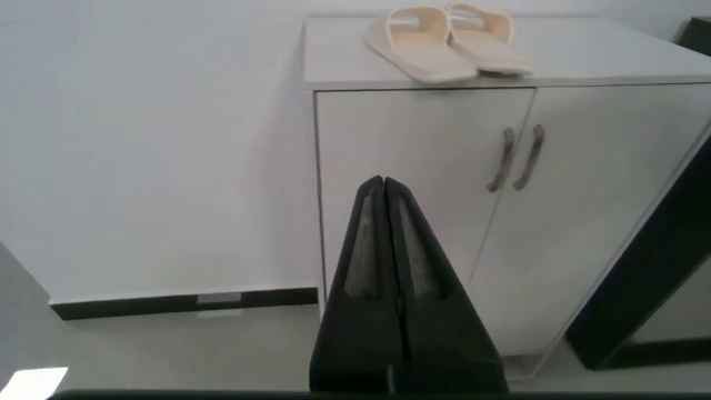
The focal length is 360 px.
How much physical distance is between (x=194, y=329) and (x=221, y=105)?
39.6 centimetres

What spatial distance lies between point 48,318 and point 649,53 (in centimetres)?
87.9

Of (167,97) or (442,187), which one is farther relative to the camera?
(167,97)

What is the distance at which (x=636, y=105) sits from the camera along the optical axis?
247 millimetres

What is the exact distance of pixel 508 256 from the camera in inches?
14.17

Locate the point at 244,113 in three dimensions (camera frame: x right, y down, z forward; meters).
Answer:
(-0.123, -0.102, 0.407)

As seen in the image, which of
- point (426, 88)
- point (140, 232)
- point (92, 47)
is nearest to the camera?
point (426, 88)

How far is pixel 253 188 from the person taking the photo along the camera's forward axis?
18.63 inches

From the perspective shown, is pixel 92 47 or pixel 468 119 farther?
pixel 92 47

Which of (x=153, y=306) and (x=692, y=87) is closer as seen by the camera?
(x=692, y=87)

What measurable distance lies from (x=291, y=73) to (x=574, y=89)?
0.864ft

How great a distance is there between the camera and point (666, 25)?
0.371m

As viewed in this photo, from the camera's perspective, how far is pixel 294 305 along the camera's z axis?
62.9cm

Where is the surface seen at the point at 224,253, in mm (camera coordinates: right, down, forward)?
(-197, 74, 551)

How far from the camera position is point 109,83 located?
383mm

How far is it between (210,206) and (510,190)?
37.7cm

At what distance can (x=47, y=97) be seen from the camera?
0.391 m

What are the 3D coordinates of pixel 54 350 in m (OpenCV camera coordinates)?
(-0.485, 0.236, 0.581)

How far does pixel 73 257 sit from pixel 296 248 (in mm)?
340

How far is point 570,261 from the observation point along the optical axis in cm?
36.3

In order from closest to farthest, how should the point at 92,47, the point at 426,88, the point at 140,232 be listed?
1. the point at 426,88
2. the point at 92,47
3. the point at 140,232

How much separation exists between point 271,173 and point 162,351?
1.190ft

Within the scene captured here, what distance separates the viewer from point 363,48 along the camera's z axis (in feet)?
0.894
